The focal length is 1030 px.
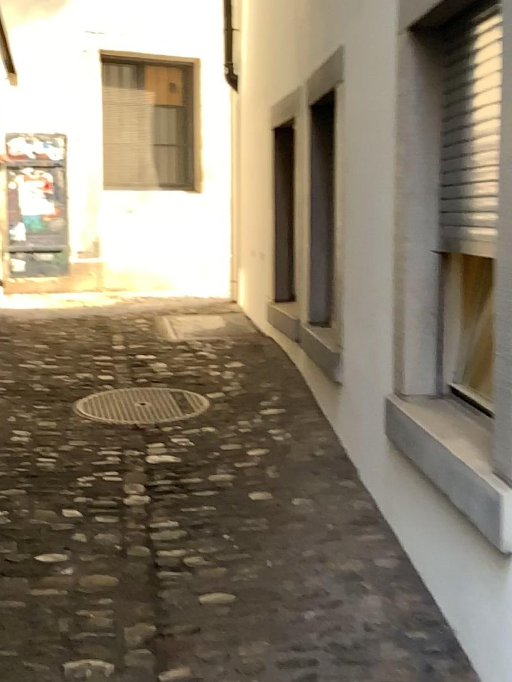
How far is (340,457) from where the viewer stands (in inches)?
171

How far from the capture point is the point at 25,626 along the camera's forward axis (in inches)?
111

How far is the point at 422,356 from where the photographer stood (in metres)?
3.34

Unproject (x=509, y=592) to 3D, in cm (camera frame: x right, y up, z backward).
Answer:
(52, -52, -219)

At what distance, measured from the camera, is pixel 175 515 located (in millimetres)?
3685

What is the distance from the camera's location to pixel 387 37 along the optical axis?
10.9 feet

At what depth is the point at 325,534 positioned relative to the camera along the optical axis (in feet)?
11.5

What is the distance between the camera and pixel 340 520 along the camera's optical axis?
3.62m

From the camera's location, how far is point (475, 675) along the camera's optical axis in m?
2.56

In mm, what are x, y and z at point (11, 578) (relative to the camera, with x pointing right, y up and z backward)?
(-741, -718, -3120)

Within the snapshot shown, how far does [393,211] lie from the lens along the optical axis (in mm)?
3415
